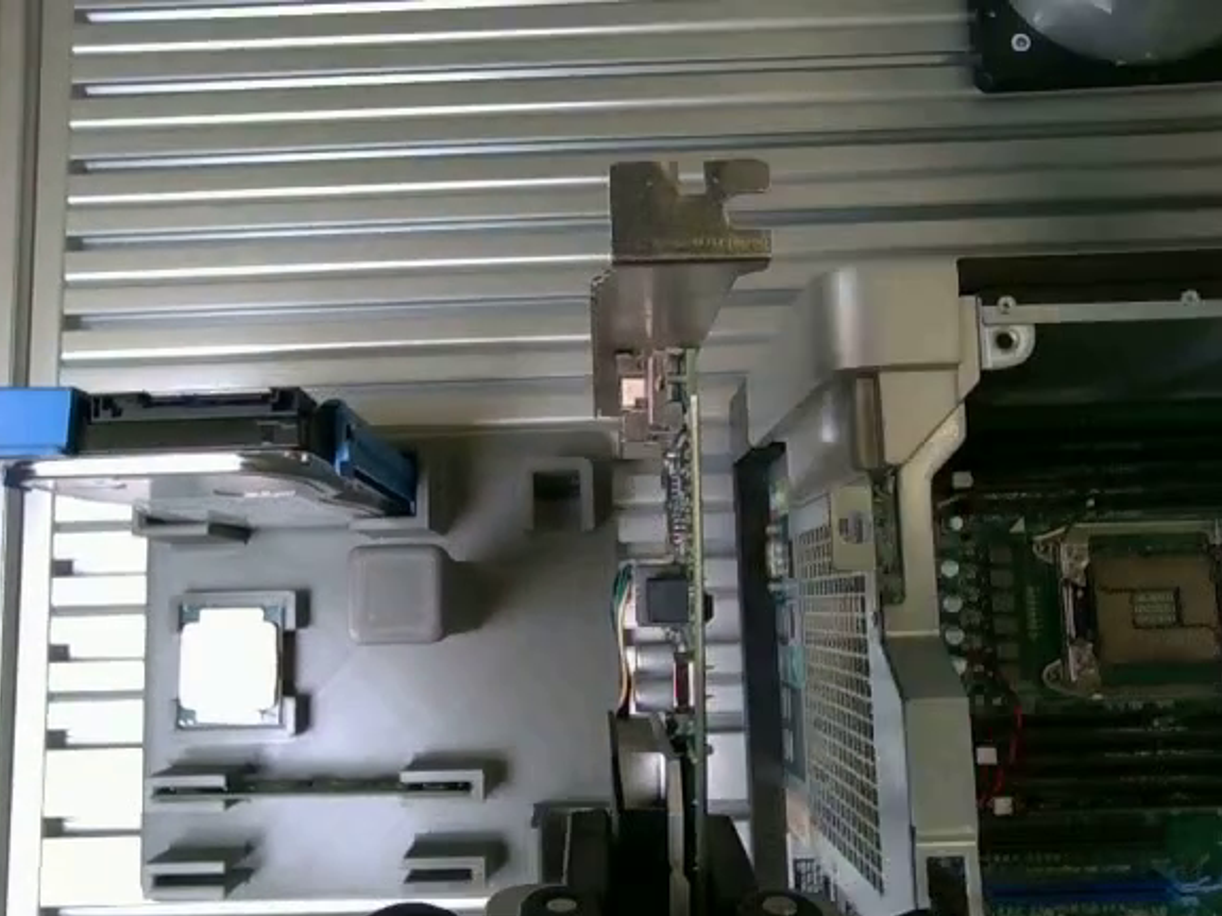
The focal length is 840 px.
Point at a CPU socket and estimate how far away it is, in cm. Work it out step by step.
Position in the image: (1159, 594)
Edges: (1148, 521), (1151, 697)
Apparent span = √((1151 − 1148)² + (697 − 521)²) = 176 px
Actual span ≈ 7.7 cm
Distance = focal length × actual span / apparent span = 840 × 7.7 / 176 = 36.8 cm
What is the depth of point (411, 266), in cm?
41.1
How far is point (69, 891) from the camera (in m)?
0.384
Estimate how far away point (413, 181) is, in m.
0.413
